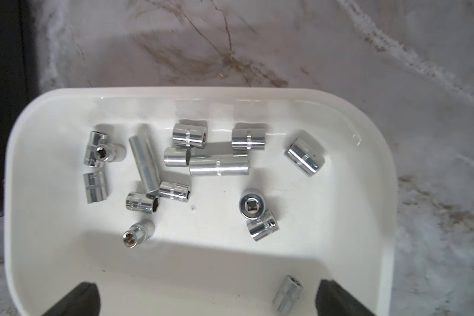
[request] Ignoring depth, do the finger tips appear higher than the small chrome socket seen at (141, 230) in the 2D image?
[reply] No.
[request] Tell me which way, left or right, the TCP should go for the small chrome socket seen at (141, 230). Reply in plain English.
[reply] I'd say left.
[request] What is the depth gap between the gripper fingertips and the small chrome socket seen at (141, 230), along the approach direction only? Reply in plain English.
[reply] 8.6 cm in the pointing direction.
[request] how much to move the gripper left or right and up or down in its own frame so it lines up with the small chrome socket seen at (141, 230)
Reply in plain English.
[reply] Move 5.7 cm left and 4.7 cm down.
